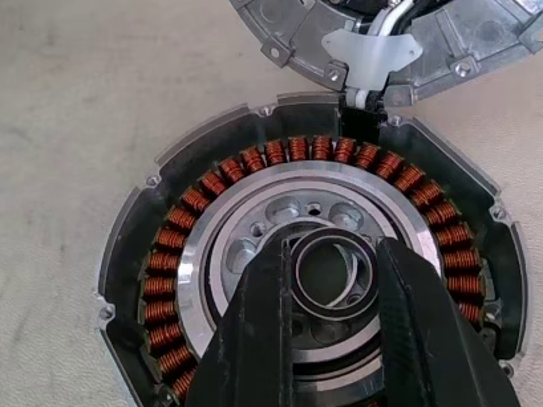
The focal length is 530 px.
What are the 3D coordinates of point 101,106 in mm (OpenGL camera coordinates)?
(-59, 34, -182)

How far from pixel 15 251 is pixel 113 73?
7.1cm

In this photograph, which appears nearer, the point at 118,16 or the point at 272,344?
the point at 272,344

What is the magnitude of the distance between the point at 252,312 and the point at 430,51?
74 millimetres

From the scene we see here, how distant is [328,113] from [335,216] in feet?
0.109

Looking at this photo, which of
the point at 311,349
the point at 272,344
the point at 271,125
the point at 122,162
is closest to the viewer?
the point at 272,344

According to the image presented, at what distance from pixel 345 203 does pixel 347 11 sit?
4.6 cm

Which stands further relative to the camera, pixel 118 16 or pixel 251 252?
pixel 118 16

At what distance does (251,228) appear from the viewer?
108mm

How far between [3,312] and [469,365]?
5.19 inches

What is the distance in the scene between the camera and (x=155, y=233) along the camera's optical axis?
0.373 ft

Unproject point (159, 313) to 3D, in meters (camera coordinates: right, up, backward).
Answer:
(-0.022, -0.022, -0.105)

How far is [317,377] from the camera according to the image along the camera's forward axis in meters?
0.095

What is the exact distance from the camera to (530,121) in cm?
15.4

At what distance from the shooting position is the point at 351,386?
94 mm

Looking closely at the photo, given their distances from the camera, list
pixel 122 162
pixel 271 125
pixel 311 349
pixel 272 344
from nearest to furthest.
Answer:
pixel 272 344, pixel 311 349, pixel 271 125, pixel 122 162

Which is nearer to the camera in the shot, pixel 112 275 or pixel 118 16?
pixel 112 275

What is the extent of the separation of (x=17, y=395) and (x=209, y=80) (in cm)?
11.1

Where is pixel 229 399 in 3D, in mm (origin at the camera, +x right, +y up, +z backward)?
(-5, -24, -66)

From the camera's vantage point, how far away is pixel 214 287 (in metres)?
0.105

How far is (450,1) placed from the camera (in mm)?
111

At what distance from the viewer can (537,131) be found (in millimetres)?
152

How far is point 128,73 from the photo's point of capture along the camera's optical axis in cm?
18.8
